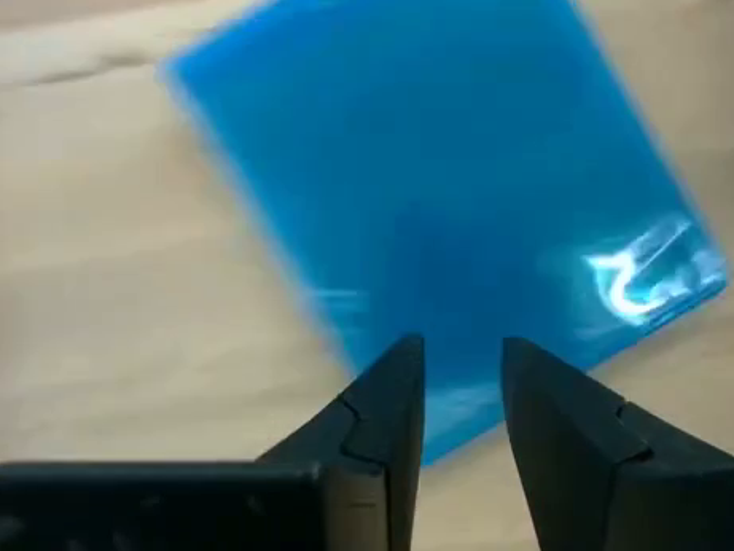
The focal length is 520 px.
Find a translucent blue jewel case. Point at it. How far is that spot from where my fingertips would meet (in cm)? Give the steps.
Where the fingertips would meet: at (472, 362), depth ≈ 11.0 cm
Translucent blue jewel case: at (437, 172), depth ≈ 19.5 cm
Ahead = object depth - fingertip depth = 19.5 - 11.0 = 8.5 cm
Right of the fingertips ≈ -0.5 cm
Down from the fingertips ≈ -5.7 cm
Straight-line distance = √(ahead² + right² + down²) = √(8.5² + (-0.5)² + (-5.7)²) = 10.2 cm
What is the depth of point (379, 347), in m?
0.198
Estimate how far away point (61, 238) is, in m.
0.198
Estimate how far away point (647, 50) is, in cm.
19.3
